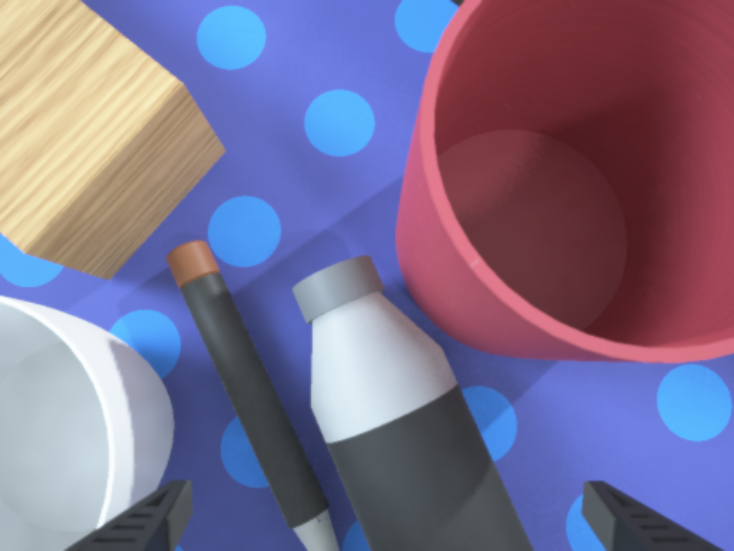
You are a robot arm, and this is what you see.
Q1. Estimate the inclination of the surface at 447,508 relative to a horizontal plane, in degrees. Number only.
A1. 8

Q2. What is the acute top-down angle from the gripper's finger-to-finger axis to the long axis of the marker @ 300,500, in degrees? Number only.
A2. 63

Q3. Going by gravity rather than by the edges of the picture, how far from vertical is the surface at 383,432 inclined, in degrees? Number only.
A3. 78

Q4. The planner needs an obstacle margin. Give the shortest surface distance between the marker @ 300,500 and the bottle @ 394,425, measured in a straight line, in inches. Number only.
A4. 0.5

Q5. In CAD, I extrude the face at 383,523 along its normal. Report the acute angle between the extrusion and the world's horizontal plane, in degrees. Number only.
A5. 48

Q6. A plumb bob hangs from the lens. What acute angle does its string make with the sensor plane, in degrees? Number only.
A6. 81

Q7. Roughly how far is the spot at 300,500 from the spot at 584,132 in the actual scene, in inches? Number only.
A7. 6.7

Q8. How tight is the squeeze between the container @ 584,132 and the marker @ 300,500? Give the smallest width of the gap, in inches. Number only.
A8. 2.4

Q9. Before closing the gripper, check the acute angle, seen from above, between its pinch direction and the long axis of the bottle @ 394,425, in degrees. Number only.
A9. 66

